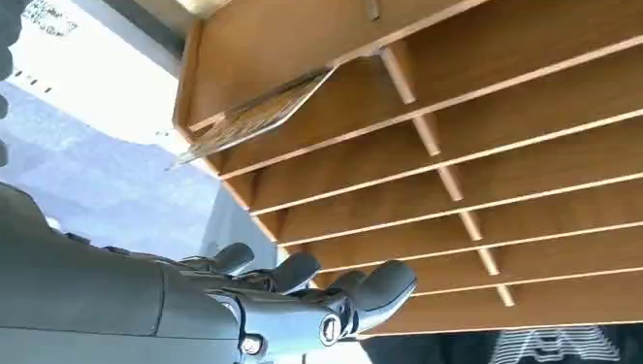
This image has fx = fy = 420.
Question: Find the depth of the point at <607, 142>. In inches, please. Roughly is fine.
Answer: 6

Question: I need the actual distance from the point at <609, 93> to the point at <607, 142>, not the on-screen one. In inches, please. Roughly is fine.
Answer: 1

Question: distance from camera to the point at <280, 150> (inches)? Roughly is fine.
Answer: 7

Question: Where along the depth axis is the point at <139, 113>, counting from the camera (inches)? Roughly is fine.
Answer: 10

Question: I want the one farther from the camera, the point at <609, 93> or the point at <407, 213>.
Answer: point at <407, 213>

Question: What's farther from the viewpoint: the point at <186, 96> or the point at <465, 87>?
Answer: point at <186, 96>

